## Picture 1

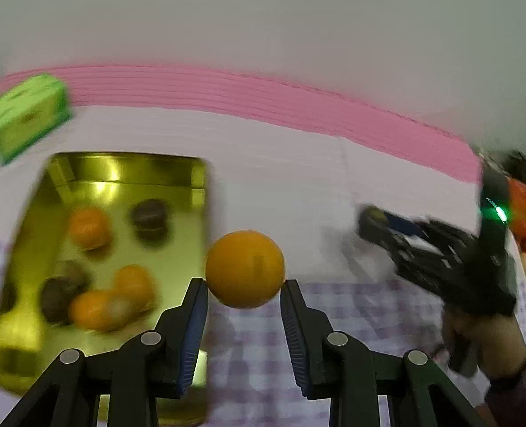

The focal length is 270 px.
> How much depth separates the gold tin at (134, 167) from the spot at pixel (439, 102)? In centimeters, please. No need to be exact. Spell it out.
Twenty-three centimetres
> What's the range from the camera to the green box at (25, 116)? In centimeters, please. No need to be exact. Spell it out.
Twenty-six centimetres
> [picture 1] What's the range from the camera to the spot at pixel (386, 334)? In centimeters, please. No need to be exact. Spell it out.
Twenty-eight centimetres
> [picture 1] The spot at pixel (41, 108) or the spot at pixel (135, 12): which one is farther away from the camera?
The spot at pixel (135, 12)
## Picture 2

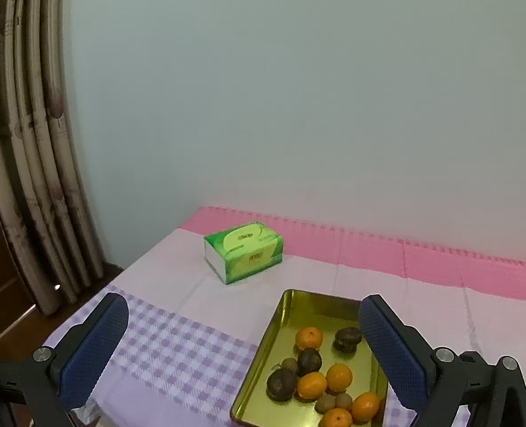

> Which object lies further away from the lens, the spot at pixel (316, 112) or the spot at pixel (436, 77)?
The spot at pixel (316, 112)
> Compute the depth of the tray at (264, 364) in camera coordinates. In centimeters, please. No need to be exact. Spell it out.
Thirty-eight centimetres
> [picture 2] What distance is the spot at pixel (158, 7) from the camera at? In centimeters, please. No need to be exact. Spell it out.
Sixty-five centimetres
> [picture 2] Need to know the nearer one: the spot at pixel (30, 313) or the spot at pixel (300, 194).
The spot at pixel (300, 194)
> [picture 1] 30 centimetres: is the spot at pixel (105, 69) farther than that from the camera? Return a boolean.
True
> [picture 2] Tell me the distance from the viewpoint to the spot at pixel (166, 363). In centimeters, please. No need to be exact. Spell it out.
Thirty-eight centimetres
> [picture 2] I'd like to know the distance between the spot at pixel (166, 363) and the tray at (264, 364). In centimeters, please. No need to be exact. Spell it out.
Sixteen centimetres
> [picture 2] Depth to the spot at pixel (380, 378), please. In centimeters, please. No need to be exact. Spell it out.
Thirty-four centimetres
